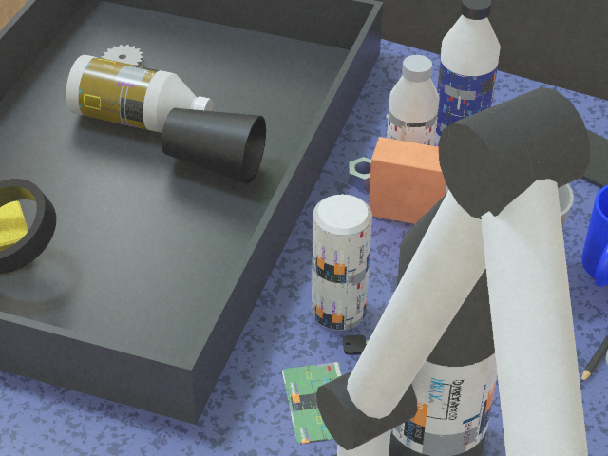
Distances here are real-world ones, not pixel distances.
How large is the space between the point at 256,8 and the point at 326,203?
482 mm

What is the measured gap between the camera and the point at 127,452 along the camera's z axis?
3.414 ft

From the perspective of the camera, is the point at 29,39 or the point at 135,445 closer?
the point at 135,445

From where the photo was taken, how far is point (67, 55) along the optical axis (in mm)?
1465

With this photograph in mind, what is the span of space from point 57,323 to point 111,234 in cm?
13.0

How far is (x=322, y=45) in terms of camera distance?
1485mm

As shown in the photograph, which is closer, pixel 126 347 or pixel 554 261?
pixel 554 261

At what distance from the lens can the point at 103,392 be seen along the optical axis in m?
1.077

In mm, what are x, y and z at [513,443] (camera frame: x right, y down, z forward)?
(104, 107, 595)

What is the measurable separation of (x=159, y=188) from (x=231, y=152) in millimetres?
96

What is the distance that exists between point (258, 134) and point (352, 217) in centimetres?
27.5

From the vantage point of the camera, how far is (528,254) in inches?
23.41

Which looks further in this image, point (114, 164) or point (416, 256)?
point (114, 164)

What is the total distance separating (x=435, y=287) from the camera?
711 millimetres

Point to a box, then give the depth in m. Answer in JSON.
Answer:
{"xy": [405, 180], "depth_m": 1.217}

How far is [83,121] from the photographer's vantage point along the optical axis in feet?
4.499

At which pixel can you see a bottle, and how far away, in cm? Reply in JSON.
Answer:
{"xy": [127, 93], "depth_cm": 131.6}

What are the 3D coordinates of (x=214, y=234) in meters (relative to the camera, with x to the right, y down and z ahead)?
(-0.093, 0.006, 1.237)

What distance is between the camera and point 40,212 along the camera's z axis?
1.138m
